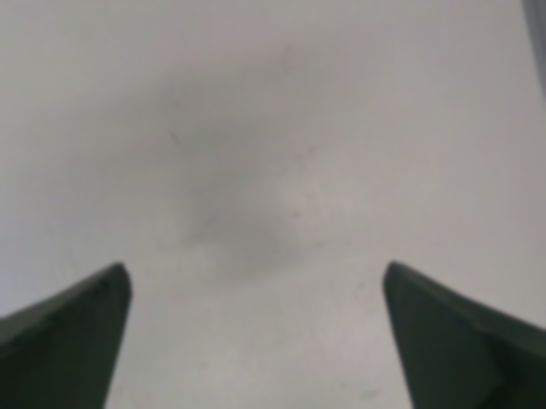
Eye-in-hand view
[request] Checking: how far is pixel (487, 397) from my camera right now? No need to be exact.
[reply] 83 mm
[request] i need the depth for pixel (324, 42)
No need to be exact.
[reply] 337 mm
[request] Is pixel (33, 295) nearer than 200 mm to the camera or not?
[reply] no
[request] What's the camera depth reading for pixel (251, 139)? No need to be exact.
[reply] 334 mm
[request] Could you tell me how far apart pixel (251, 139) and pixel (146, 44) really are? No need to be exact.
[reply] 105 mm
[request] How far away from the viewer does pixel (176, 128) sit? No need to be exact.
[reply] 329 mm
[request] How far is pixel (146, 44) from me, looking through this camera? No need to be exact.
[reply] 324 mm
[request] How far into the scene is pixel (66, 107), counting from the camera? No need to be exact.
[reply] 321 mm
